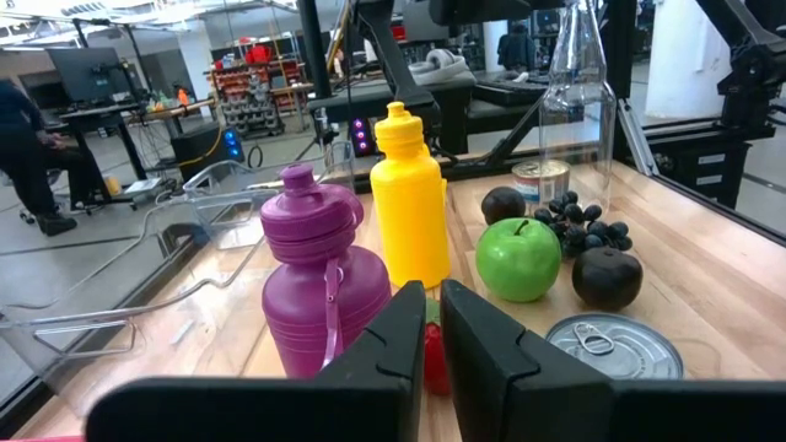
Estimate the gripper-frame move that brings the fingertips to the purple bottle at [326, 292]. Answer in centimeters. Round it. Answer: left by 5, then down by 4, then forward by 8
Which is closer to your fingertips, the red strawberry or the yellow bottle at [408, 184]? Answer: red strawberry
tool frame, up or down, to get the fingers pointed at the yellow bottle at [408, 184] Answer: down
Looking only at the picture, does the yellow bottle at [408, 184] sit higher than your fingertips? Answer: yes
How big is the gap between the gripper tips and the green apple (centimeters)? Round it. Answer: 27
